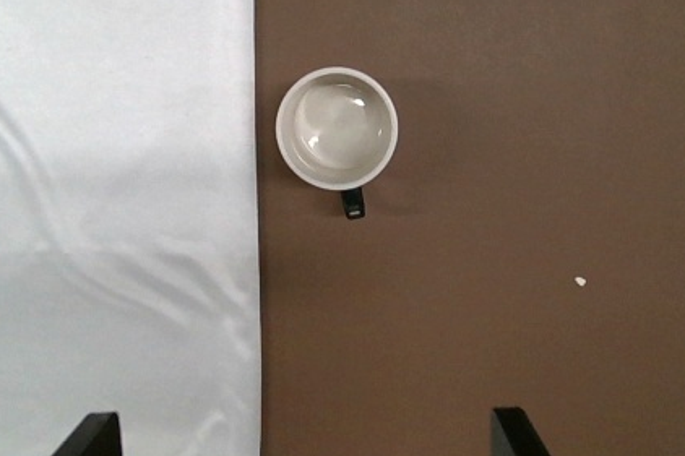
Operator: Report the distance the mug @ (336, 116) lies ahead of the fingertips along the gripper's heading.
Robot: 0.414 m
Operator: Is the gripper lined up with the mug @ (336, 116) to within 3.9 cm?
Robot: no
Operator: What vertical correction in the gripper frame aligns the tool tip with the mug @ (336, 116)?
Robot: up 0.080 m
